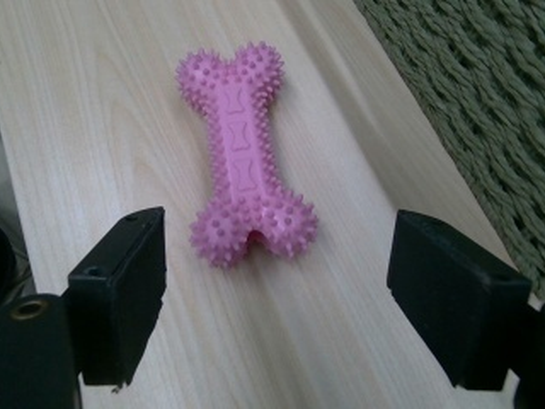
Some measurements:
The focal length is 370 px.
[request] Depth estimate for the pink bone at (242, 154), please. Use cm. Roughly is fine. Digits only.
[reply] 18
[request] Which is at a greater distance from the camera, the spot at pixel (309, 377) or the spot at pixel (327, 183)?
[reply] spot at pixel (327, 183)
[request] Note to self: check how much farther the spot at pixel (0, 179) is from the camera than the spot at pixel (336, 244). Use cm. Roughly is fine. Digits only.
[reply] 10
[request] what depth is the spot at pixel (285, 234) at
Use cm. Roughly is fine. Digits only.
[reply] 16
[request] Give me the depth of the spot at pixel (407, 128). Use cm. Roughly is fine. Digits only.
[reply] 21
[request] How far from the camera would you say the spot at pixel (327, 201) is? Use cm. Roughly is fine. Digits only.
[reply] 20
